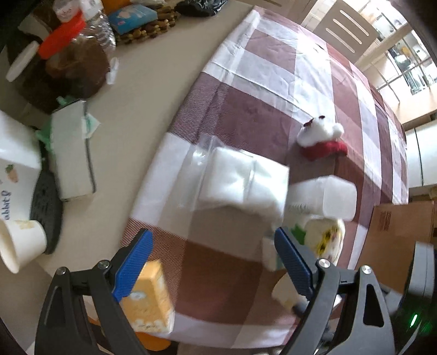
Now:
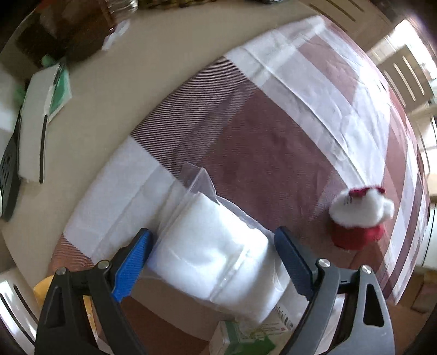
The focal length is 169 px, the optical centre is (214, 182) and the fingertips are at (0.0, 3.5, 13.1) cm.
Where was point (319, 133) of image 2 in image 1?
[275, 100]
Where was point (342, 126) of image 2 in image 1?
[289, 90]
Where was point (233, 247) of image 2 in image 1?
[245, 168]
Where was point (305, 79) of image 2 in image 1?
[256, 68]
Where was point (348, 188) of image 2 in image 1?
[303, 124]
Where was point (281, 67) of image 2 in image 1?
[239, 66]
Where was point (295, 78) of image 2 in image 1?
[249, 70]
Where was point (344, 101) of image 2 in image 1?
[287, 73]
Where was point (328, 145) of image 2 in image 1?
[283, 105]
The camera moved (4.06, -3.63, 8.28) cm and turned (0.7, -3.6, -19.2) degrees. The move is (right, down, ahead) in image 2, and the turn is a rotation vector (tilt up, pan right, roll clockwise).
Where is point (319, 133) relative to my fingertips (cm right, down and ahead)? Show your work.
Same point in image 1: (275, 100)
Lens distortion: too large to triangulate
Estimated depth ≈ 13.7 cm
Right of the camera ≈ 10.2 cm
Down from the camera ≈ -4.7 cm
From the fingertips = (right, down, depth) − fingertips = (10.2, -4.7, 13.7) − (0.0, 3.5, 13.1) = (10.2, -8.2, 0.6) cm
Would closing now pinch that exact spot? no
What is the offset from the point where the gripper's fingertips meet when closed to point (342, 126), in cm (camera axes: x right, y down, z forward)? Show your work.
Same point in image 1: (289, 90)
Lens distortion: too large to triangulate
Estimated depth ≈ 14.3 cm
Right of the camera ≈ 14.4 cm
Down from the camera ≈ -6.4 cm
From the fingertips = (right, down, depth) − fingertips = (14.4, -6.4, 14.3) − (0.0, 3.5, 13.1) = (14.4, -9.9, 1.2) cm
Would closing now pinch that exact spot? no
